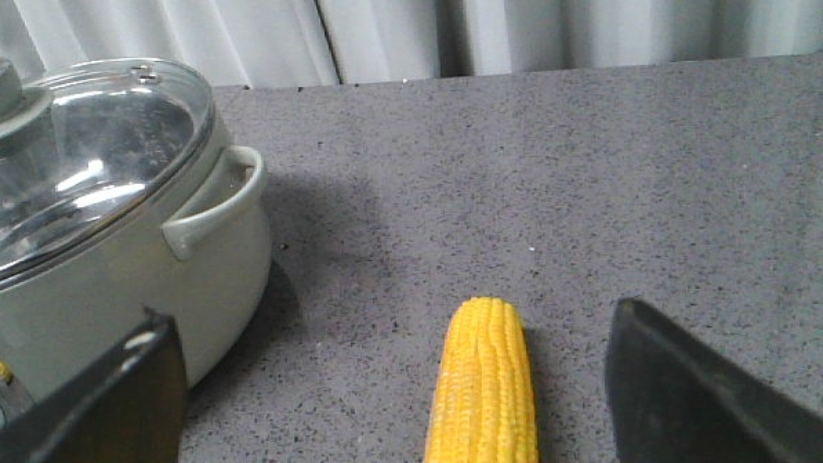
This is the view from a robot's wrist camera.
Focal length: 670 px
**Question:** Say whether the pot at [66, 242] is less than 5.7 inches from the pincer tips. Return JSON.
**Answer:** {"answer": false}

